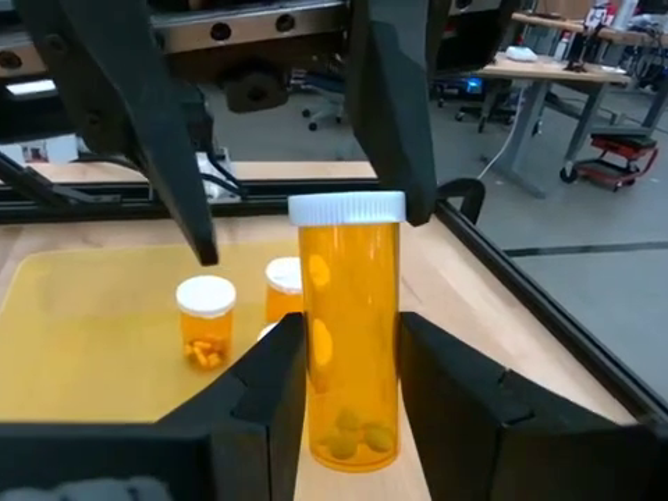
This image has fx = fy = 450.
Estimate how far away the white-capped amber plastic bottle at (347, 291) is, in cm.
9.9
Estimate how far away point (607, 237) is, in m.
2.537
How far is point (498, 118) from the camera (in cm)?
415.1
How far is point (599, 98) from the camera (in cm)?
292.3
